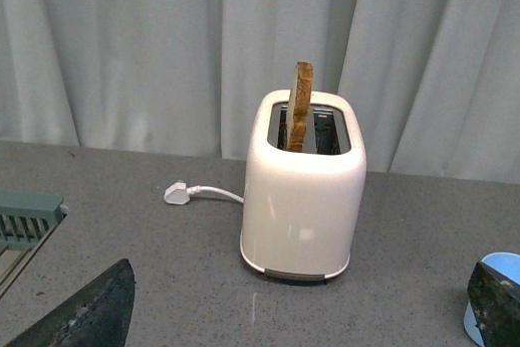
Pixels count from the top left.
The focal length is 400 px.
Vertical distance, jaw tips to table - 27.6 cm.
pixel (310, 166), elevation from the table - 16.1 cm.
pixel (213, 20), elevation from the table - 23.6 cm.
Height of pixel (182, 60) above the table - 17.5 cm.
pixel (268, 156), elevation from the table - 16.3 cm.
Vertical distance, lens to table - 34.7 cm.
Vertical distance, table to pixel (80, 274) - 0.0 cm.
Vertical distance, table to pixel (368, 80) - 16.9 cm.
